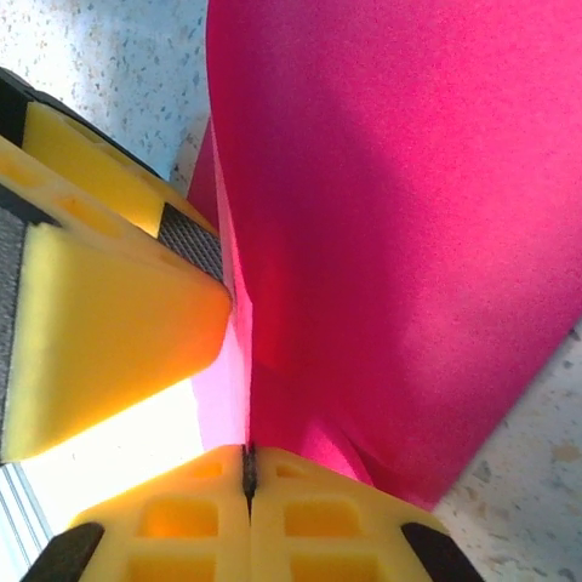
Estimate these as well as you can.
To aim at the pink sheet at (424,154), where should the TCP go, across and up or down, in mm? right: 29; up: 58
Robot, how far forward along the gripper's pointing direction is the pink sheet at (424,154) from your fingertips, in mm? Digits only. 15
